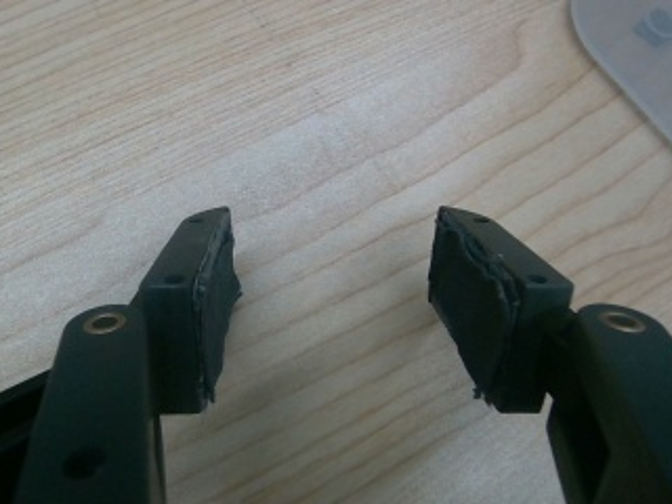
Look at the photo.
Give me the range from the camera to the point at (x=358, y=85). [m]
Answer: It's roughly 0.129 m from the lens.
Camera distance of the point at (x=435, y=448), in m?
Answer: 0.101 m or so.
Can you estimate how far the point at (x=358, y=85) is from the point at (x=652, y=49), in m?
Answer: About 0.091 m apart.
